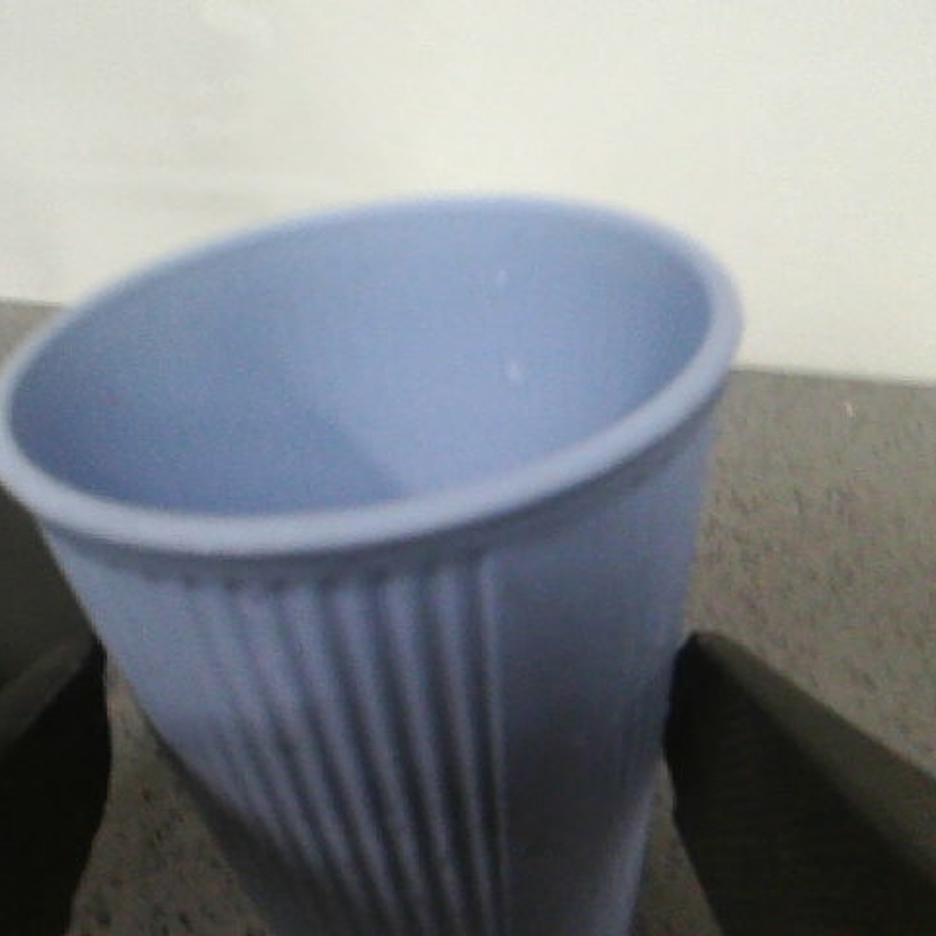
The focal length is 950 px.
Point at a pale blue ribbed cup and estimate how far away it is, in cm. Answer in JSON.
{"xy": [355, 468], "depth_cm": 13.5}
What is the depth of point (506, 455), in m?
0.13
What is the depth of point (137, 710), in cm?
20.8
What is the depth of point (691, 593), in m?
0.23
